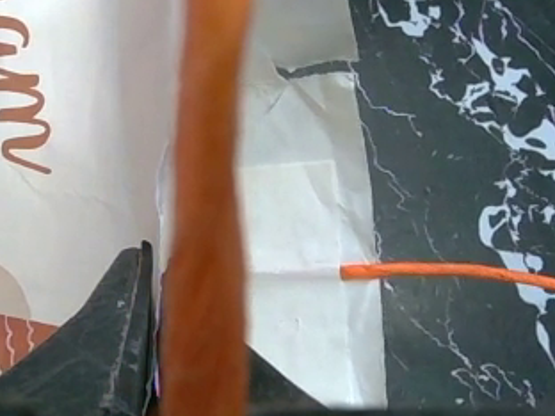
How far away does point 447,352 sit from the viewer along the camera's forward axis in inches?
13.51

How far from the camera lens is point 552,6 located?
41.3 centimetres

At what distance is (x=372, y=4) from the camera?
39.6 centimetres

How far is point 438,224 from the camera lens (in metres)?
0.362

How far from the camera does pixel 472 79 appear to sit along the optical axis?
39.1 centimetres

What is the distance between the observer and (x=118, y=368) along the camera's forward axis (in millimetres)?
89

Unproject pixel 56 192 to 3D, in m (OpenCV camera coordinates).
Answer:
(-0.051, -0.003, 0.173)

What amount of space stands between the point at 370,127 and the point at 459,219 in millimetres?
58

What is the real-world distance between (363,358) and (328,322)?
0.021 meters

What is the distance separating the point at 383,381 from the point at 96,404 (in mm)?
267

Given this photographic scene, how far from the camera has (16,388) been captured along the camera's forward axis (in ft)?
0.269

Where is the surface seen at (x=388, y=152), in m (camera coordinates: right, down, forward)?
(0.050, -0.026, 0.370)

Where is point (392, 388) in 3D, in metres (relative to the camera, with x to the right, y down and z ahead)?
(0.046, 0.075, 0.334)

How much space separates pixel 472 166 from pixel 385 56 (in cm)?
6.8

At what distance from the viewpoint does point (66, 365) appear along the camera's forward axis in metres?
0.088

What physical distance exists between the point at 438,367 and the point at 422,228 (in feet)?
0.201

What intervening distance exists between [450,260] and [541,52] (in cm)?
12.4

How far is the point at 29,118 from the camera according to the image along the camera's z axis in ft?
0.566
